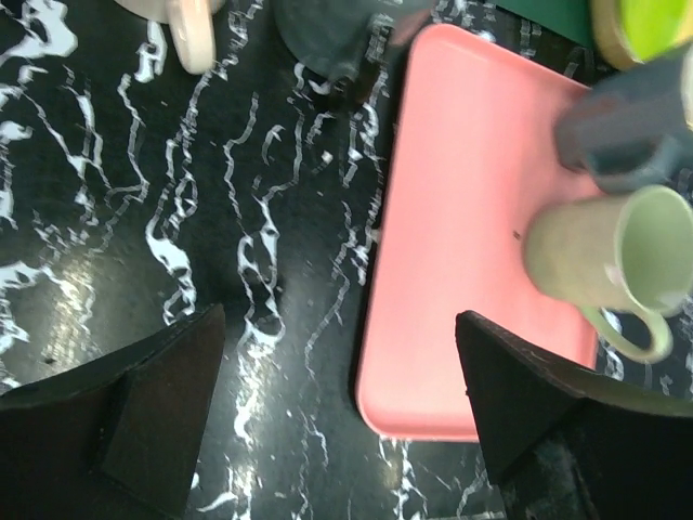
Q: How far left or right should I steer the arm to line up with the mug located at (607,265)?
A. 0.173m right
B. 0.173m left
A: A. 0.173m right
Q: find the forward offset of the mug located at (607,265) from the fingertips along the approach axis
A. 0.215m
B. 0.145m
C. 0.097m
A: C. 0.097m
